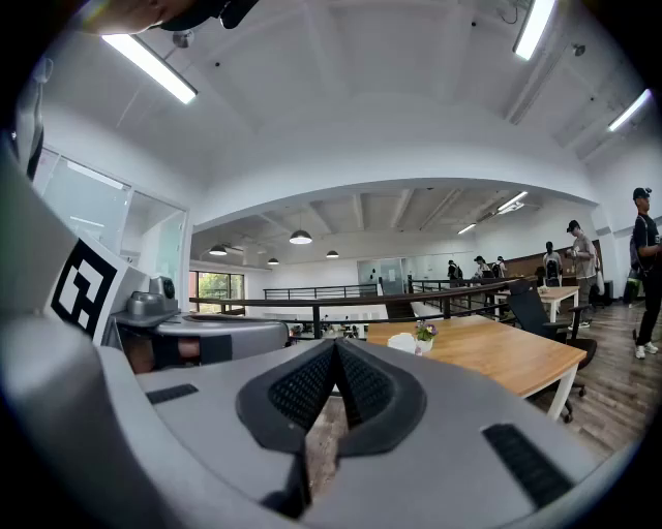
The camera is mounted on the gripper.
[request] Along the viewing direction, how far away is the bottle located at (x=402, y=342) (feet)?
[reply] ~1.4 feet.
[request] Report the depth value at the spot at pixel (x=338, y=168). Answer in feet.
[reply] ~5.1 feet.
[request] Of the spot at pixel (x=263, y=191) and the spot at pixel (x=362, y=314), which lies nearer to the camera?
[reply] The spot at pixel (x=263, y=191).
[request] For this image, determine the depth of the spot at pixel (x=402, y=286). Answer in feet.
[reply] ~19.1 feet.
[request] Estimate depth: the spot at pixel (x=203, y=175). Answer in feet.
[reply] ~6.5 feet.
